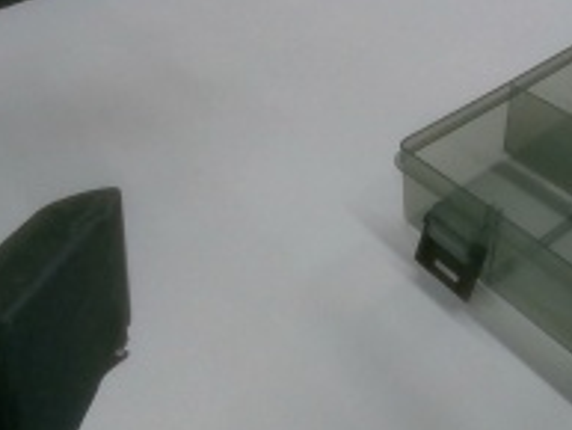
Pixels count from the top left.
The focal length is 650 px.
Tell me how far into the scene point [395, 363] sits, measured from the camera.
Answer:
228 millimeters.
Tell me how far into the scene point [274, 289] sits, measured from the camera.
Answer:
259 millimeters.
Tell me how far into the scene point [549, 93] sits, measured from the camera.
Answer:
287 millimeters.
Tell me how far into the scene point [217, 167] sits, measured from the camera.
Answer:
318 millimeters.
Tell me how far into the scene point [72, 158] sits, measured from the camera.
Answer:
338 millimeters.
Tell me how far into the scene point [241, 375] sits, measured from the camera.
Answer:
233 millimeters.
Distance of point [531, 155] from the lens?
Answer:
279 millimeters.
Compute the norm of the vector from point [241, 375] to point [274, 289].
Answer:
39 millimeters.
